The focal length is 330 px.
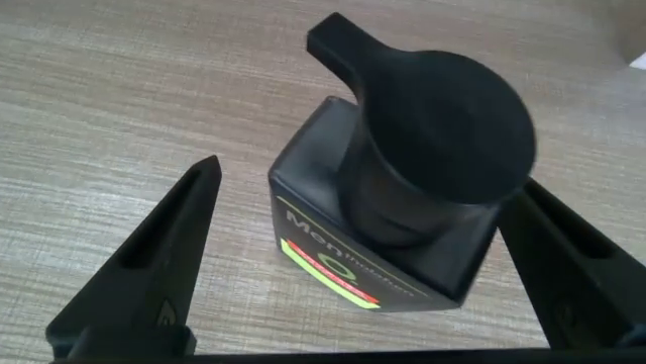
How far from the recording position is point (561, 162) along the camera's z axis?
21.0cm

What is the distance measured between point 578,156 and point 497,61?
8.5cm

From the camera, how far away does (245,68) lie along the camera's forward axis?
21.3 centimetres

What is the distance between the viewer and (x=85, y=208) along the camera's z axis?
0.553 ft

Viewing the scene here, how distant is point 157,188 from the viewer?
176 millimetres

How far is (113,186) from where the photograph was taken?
17.4 cm

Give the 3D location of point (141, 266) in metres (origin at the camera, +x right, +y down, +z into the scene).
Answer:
(-0.042, 0.020, 0.077)

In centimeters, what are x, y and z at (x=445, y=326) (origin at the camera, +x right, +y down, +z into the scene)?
(6.3, 7.3, 16.6)

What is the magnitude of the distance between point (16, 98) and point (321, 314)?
0.210 meters

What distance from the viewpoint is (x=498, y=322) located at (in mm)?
170

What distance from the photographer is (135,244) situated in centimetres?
7.8

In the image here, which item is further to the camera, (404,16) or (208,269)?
(404,16)

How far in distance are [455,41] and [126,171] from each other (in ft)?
0.769

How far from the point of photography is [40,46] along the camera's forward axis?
0.669 ft

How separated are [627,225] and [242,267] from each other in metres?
0.227

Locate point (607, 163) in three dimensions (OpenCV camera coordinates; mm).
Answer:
(188, -12, 214)

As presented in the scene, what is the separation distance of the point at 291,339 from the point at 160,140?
12.9cm

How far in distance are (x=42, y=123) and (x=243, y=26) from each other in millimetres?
133

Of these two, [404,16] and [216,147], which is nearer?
[216,147]

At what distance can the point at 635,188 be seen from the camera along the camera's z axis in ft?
0.684
